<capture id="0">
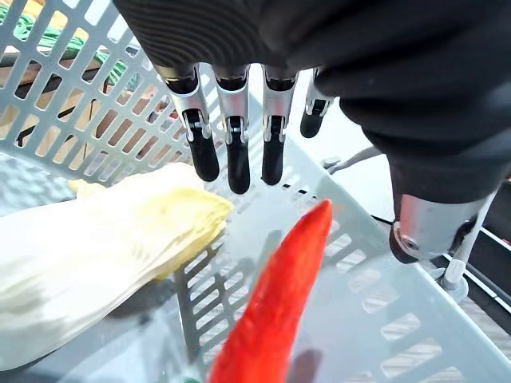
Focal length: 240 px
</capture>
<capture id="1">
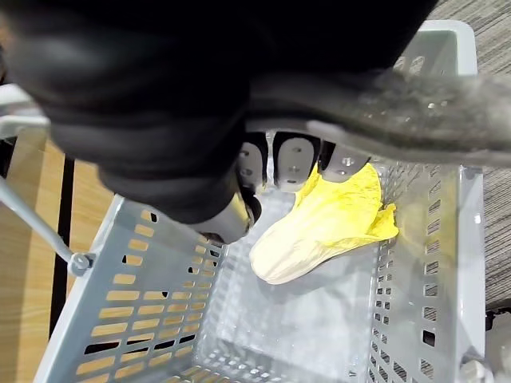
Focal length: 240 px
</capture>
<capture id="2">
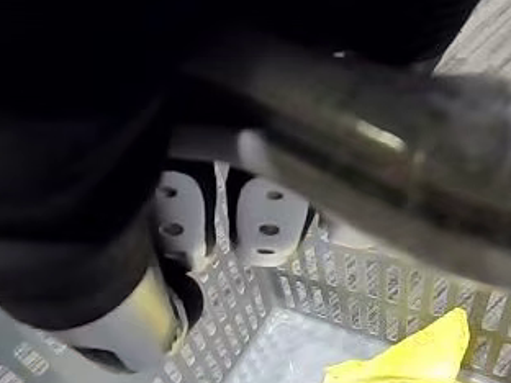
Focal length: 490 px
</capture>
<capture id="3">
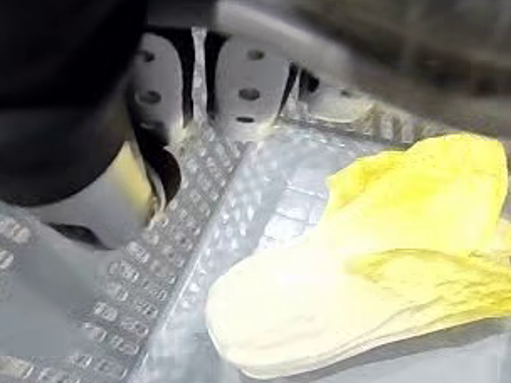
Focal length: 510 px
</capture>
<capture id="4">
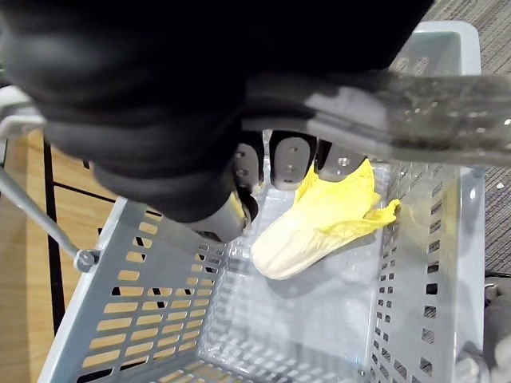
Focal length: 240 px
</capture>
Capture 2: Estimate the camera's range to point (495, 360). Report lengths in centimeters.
29.3 centimetres
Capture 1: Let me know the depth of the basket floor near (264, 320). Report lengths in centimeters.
32.9 centimetres
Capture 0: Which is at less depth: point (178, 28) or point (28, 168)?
point (178, 28)
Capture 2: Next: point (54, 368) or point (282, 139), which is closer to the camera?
point (282, 139)
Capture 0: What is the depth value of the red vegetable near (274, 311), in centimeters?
11.8 centimetres
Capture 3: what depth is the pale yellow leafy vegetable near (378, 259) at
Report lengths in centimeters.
28.6 centimetres
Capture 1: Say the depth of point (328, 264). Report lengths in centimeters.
32.2 centimetres
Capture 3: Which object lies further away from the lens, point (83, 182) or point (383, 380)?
point (383, 380)
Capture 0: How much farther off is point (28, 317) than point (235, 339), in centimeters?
2.1 centimetres
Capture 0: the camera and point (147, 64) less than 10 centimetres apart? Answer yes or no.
no
